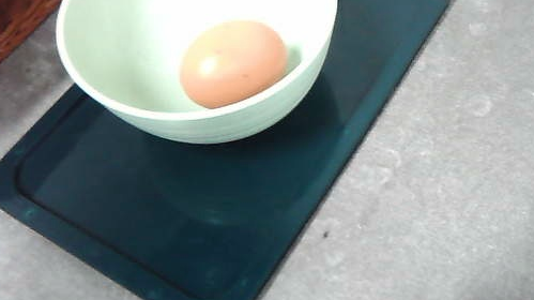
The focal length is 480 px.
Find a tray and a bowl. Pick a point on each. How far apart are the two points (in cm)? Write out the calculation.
Tray: pixel (198, 253), depth: about 24.4 cm
Bowl: pixel (252, 113), depth: about 21.5 cm
Offset across the image: about 7.2 cm
Depth offset = 24.4 - 21.5 = 2.9 cm
Straight-line distance = sqrt(offset across the image^2 + depth offset^2) = sqrt(7.2^2 + 2.9^2) = 7.8 cm
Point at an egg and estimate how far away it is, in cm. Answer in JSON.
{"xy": [234, 64], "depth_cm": 24.2}
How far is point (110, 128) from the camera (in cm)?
27.6
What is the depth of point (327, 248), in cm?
24.7
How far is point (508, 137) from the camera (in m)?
0.268
